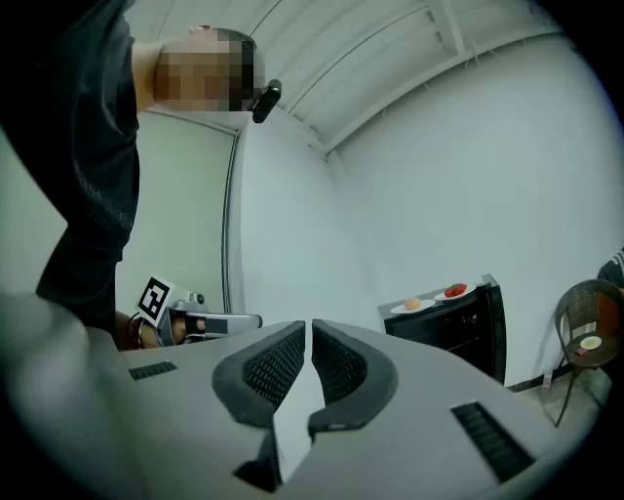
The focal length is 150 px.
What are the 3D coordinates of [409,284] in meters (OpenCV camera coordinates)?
(0.711, 0.254, 0.951)

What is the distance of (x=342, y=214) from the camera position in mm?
1345

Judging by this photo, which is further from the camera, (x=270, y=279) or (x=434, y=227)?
(x=434, y=227)

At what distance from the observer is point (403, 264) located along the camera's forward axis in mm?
1002

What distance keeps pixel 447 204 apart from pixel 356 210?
2.449 ft

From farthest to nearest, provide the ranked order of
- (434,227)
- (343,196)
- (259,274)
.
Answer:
(343,196)
(434,227)
(259,274)

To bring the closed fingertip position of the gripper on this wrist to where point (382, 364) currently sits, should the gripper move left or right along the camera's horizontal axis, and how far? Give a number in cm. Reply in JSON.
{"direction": "right", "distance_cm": 3.8}

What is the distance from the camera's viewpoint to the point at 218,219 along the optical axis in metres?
0.69

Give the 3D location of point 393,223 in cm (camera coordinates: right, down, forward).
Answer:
(64.1, -21.3, 107.7)

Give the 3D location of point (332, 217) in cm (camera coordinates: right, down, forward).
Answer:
(16.7, -27.1, 119.8)

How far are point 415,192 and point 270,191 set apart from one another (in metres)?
1.05

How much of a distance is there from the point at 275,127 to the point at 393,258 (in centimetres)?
154.1

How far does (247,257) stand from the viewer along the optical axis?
574mm

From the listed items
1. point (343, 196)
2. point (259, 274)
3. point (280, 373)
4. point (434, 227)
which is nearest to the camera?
point (280, 373)

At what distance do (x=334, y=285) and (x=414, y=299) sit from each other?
1.755 feet

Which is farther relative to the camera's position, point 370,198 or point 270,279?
point 370,198

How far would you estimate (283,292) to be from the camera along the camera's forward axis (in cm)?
64.2

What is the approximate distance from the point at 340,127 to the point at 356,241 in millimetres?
1285

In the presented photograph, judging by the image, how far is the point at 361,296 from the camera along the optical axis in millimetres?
1086

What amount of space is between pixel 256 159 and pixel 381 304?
1.37 metres

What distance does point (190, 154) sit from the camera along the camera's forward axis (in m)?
0.65

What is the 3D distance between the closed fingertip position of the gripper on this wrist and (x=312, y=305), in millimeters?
668

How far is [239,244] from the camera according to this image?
0.58 meters

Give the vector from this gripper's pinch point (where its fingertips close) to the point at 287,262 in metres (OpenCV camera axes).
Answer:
(-0.120, 0.008, 0.611)

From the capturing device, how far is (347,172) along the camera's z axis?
4.643 ft

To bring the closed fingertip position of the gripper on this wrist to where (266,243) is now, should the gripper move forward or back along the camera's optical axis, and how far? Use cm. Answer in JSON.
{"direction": "forward", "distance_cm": 56.2}

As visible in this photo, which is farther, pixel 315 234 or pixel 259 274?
pixel 315 234
